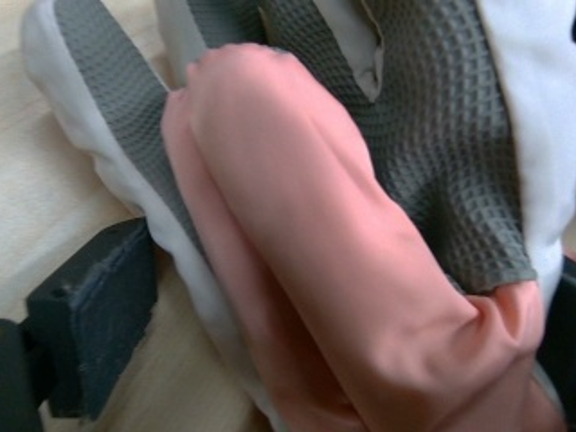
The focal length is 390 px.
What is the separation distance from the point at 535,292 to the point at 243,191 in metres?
0.047

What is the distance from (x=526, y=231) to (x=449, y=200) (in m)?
0.012

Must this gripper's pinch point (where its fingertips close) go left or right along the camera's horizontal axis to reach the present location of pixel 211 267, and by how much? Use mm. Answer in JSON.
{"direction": "left", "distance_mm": 20}

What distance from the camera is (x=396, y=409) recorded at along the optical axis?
0.195ft

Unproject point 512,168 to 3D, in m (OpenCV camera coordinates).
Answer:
(0.035, -0.008, 0.063)

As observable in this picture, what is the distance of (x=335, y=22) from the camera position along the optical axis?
7.4 centimetres

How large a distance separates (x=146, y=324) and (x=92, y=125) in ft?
0.161

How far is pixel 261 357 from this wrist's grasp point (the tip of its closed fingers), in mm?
47

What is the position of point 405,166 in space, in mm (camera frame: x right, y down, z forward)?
(21, -9, 69)

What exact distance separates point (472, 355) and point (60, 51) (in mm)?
87

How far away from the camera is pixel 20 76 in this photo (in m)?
0.105

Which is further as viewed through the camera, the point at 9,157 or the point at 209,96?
the point at 9,157

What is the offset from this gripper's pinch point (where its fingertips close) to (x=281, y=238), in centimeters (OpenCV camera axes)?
(-0.6, -0.3, -5.3)

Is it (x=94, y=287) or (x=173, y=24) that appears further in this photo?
(x=173, y=24)

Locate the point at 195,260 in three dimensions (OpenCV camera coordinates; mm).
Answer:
(-18, 9, 76)

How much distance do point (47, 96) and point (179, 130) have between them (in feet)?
0.097

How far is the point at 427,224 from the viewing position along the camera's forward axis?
0.232 ft

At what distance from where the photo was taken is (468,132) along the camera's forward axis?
6.3cm

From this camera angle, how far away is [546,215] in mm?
63

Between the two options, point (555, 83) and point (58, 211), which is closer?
point (555, 83)

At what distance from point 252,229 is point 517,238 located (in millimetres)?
42

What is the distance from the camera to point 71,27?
72 millimetres

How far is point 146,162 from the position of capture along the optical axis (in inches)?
2.97

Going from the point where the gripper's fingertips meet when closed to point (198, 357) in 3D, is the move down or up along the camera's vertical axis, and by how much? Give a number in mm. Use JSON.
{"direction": "down", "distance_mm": 31}

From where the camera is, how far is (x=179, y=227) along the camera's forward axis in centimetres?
7.5
